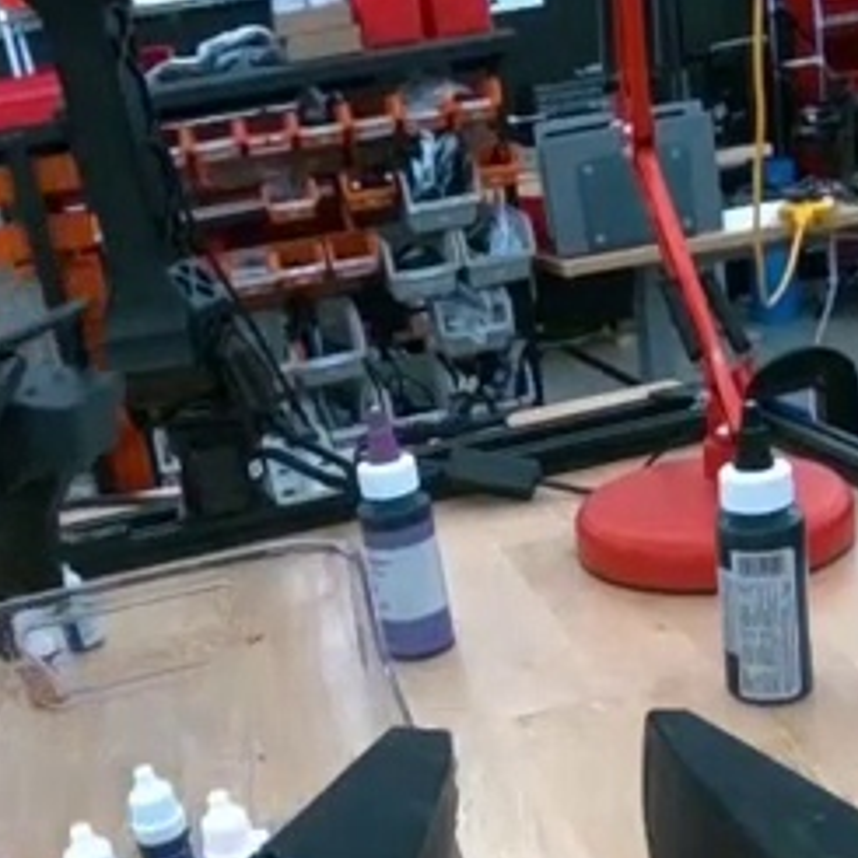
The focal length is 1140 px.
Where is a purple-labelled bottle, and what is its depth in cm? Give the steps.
Location: (400, 513)
Edges: (377, 411), (420, 656)
Size in the image = √((420 - 377)² + (656 - 411)²) = 249 px
True size ≈ 11.9 cm
Distance = focal length · true size / size in the image = 1140 · 11.9 / 249 = 54.5 cm
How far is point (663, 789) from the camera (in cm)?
9.6
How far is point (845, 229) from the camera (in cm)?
206.7
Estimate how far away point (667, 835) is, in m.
0.096
